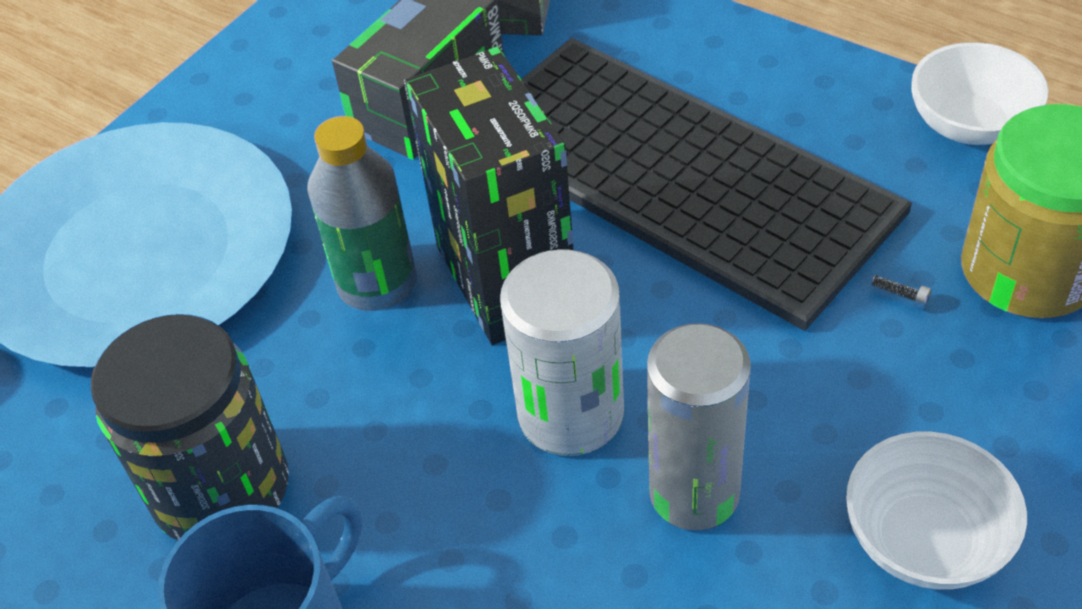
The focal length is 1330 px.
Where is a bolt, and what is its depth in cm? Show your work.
Pixel: (904, 291)
Opposite edges: (873, 281), (928, 299)
Apparent span = √((928 − 873)² + (299 − 281)²) = 58 px
Real span ≈ 3.7 cm
Depth = focal length × real span ÷ apparent span = 1330 × 3.7 ÷ 58 = 84.8 cm
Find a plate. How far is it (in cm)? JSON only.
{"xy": [135, 237], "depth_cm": 95.3}
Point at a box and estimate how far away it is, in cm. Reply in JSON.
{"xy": [489, 176], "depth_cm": 75.9}
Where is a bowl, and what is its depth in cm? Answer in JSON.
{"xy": [975, 90], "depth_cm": 98.4}
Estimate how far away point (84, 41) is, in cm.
214.7
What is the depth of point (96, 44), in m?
2.14
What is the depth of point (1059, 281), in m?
0.82
